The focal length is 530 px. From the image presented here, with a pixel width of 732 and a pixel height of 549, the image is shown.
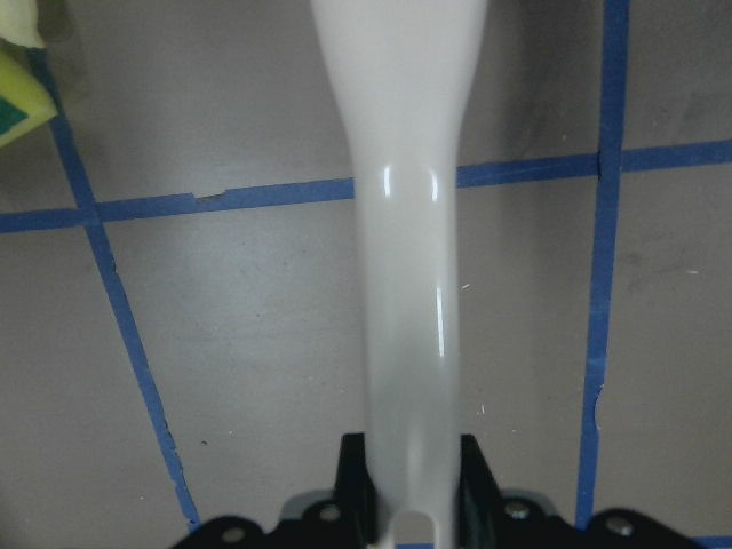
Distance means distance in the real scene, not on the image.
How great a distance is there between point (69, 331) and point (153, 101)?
13.8 cm

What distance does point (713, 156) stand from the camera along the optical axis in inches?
8.95

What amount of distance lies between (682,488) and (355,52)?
1.040ft

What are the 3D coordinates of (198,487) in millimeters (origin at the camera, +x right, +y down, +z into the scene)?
(-105, 132, 330)

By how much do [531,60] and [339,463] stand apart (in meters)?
0.175

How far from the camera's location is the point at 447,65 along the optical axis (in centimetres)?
10.7

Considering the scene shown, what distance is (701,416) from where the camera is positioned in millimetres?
283

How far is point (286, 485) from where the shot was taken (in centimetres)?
32.4

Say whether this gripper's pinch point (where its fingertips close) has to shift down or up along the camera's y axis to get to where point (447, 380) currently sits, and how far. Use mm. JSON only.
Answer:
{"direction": "up", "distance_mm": 35}

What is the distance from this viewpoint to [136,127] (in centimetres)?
24.0

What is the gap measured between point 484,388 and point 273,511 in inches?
6.24

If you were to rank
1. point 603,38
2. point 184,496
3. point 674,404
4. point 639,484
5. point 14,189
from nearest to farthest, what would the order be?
1. point 603,38
2. point 14,189
3. point 674,404
4. point 639,484
5. point 184,496

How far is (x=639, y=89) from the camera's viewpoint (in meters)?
0.219

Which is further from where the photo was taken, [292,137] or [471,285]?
[471,285]

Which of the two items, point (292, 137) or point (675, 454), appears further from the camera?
point (675, 454)

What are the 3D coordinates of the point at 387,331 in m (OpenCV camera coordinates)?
(0.004, 0.012, 0.116)

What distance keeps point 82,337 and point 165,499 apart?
121 millimetres

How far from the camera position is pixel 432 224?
0.369ft

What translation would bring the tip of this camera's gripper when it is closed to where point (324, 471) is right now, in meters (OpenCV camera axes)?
(-0.038, 0.059, 0.157)

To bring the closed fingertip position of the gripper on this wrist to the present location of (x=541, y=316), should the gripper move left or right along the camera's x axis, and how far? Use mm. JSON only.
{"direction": "right", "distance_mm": 75}

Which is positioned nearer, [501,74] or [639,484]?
[501,74]

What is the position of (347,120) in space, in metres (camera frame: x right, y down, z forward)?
(-0.004, -0.033, 0.114)

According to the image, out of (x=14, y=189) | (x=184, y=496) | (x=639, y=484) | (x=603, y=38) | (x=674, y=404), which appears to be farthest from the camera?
(x=184, y=496)

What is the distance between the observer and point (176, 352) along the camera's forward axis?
0.290 m

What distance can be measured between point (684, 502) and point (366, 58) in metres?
0.325

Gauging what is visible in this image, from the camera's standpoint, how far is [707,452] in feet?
0.958

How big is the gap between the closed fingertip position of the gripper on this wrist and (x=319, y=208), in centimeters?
13.2
